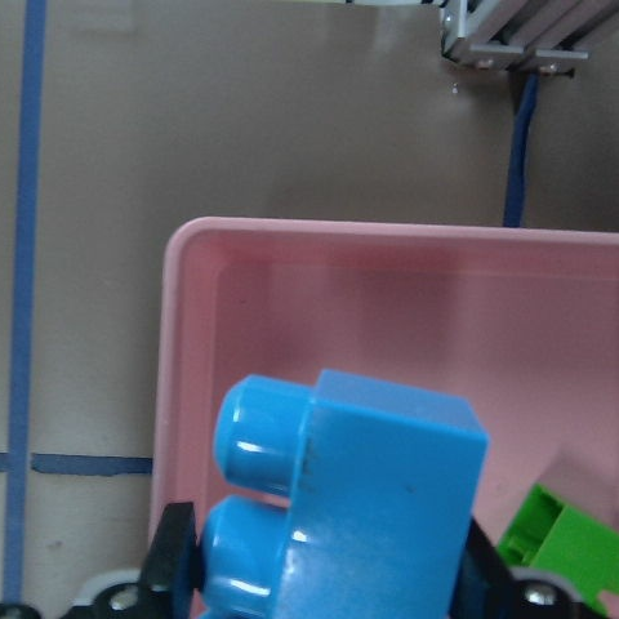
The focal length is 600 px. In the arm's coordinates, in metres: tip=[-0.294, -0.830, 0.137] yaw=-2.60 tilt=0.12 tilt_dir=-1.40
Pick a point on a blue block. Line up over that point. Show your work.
Blue block: pixel (377, 461)
Going straight down, the gripper lands at: (321, 526)
Offset right in the picture ≈ 0.013 m
Offset up in the picture ≈ 0.020 m
Picture right, in the arm's axes = (cos(yaw), sin(yaw)) = (cos(-2.60), sin(-2.60)) = (-0.857, -0.516)
Picture up, in the arm's axes = (-sin(yaw), cos(yaw)) = (0.516, -0.857)
Move = offset right × picture right + offset up × picture up = 0.013 × (-0.857, -0.516) + 0.020 × (0.516, -0.857) = (-0.001, -0.024) m
Goal = tip + move = (-0.294, -0.830) + (-0.001, -0.024) = (-0.295, -0.854) m
Length of the move = √((-0.001)² + (-0.024)²) = 0.024 m
Lined up already (within 0.02 m)? 0.024 ≥ 0.02, so no
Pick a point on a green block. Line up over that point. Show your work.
Green block: pixel (551, 535)
Going straight down, the gripper lands at: (321, 526)
Offset right in the picture ≈ 0.119 m
Offset up in the picture ≈ -0.049 m
Picture right, in the arm's axes = (cos(yaw), sin(yaw)) = (cos(-2.60), sin(-2.60)) = (-0.857, -0.516)
Picture up, in the arm's axes = (-sin(yaw), cos(yaw)) = (0.516, -0.857)
Move = offset right × picture right + offset up × picture up = 0.119 × (-0.857, -0.516) + (-0.049) × (0.516, -0.857) = (-0.127, -0.019) m
Goal = tip + move = (-0.294, -0.830) + (-0.127, -0.019) = (-0.421, -0.849) m
Length of the move = √((-0.127)² + (-0.019)²) = 0.128 m
Lined up already (within 0.02 m)? 0.128 ≥ 0.02, so no
